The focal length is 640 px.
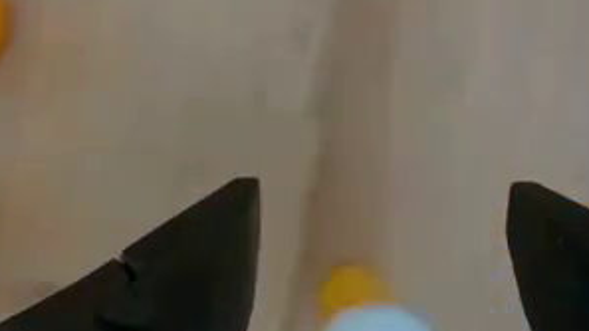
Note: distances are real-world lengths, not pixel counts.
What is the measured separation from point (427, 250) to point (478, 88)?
0.189 ft

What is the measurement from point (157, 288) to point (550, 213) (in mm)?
54

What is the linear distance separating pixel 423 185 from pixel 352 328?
75 mm

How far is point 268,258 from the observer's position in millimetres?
214

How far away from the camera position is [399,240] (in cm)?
21.6

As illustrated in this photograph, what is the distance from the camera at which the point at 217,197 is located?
0.100 metres

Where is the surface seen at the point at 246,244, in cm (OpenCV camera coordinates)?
(-0.7, 1.2, 9.9)

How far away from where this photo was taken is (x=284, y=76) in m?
0.211

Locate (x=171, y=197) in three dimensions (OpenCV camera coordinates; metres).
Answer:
(-0.039, 0.010, 0.212)

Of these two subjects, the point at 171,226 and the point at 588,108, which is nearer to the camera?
the point at 171,226

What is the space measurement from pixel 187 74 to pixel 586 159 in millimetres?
138

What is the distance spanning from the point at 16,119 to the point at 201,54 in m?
0.061

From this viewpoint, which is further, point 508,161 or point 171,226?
point 508,161

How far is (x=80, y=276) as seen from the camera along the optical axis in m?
0.212

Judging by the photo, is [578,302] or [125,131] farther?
[125,131]

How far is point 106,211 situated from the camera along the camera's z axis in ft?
0.693

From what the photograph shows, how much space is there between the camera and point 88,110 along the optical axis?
0.209m

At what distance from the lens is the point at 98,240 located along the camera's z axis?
0.212 meters

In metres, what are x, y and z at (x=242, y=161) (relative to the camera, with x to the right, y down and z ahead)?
(-0.016, -0.002, 0.212)

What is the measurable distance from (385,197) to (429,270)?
2.9cm

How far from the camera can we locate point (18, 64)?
0.680 ft
